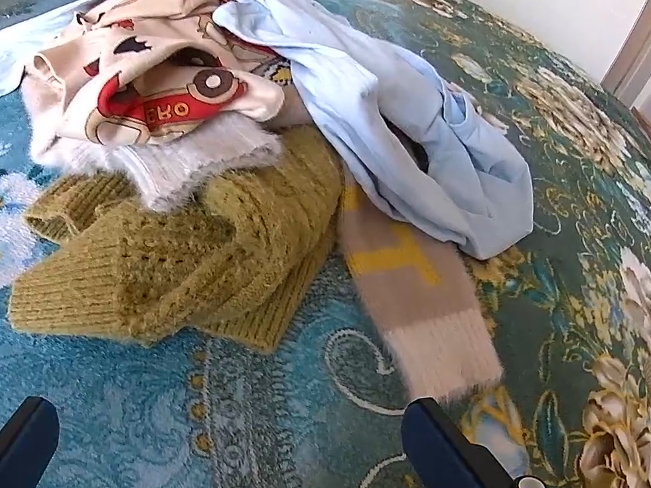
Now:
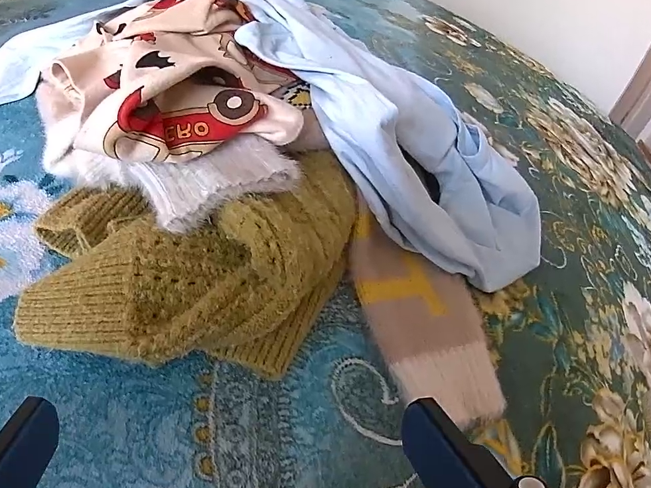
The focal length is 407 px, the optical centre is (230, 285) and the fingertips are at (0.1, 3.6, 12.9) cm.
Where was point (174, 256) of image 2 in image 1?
[161, 236]
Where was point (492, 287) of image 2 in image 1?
[485, 254]
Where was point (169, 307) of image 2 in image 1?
[158, 287]
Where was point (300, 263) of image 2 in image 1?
[284, 235]
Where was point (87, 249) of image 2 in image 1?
[76, 235]
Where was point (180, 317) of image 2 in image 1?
[168, 295]
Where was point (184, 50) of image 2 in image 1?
[162, 34]
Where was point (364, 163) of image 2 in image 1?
[348, 135]
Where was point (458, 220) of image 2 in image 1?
[447, 189]
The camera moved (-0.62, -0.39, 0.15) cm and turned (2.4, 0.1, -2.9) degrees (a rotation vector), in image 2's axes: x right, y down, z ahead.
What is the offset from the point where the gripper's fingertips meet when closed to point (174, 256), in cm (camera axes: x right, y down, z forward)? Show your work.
Same point in image 1: (161, 236)
Lens distortion: too large to triangulate
Estimated depth ≈ 19.1 cm
Right of the camera = (x − centre x) × depth ÷ focal length = (174 − 230) × 19.1 ÷ 407 = -2.6 cm
Down from the camera = (y − centre y) × depth ÷ focal length = (256 − 285) × 19.1 ÷ 407 = -1.4 cm
From the fingertips = (right, down, depth) − fingertips = (-2.6, -1.4, 19.1) − (0.1, 3.6, 12.9) = (-2.7, -5.0, 6.2) cm
Between the fingers? no
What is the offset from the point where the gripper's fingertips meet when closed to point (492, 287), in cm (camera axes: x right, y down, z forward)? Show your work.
Same point in image 1: (485, 254)
Lens distortion: too large to triangulate
Estimated depth ≈ 25.0 cm
Right of the camera ≈ 18.9 cm
Down from the camera ≈ 0.2 cm
From the fingertips = (right, down, depth) − fingertips = (18.9, 0.2, 25.0) − (0.1, 3.6, 12.9) = (18.8, -3.4, 12.1) cm
Between the fingers? no
